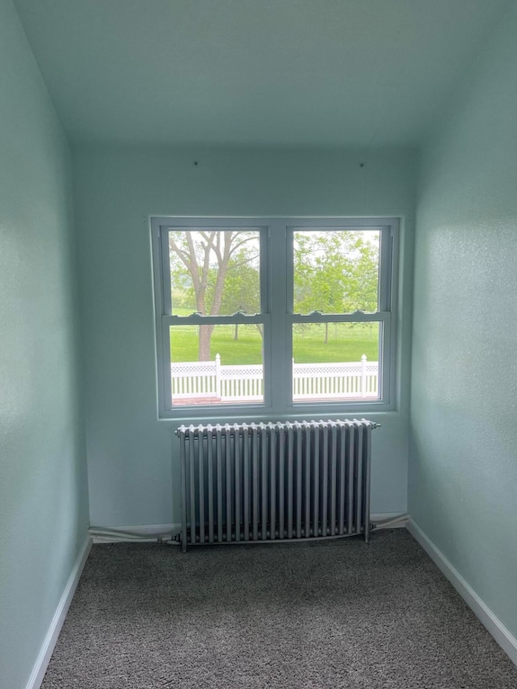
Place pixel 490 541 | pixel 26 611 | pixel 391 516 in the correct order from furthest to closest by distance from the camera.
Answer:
1. pixel 391 516
2. pixel 490 541
3. pixel 26 611

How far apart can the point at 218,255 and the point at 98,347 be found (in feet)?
3.19

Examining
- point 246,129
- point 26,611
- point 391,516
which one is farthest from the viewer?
point 391,516

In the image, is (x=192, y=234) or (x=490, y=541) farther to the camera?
(x=192, y=234)

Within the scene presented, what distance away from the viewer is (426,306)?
2.63 metres

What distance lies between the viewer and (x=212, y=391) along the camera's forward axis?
2.90m

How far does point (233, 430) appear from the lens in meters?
2.65

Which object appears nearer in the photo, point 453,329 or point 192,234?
point 453,329

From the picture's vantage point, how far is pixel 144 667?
1.78 meters

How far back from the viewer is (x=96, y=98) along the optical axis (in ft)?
7.28

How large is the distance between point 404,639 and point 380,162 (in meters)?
2.65

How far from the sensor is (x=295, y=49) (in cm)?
200

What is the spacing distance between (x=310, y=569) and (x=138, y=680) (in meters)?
1.08

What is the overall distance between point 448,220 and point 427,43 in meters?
0.84

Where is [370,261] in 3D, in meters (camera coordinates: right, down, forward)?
(0.77, -0.57, 2.92)

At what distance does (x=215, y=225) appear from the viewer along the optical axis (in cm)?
278

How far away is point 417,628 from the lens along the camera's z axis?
6.53 feet

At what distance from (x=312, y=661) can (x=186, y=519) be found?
3.70 ft

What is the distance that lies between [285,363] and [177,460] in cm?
97

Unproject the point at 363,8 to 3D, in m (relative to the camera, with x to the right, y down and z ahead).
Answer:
(0.44, -1.42, 1.82)

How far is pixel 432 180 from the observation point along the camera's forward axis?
100 inches

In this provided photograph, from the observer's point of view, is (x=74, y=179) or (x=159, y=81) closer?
(x=159, y=81)

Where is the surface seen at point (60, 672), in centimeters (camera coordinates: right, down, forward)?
(-84, 139, 177)
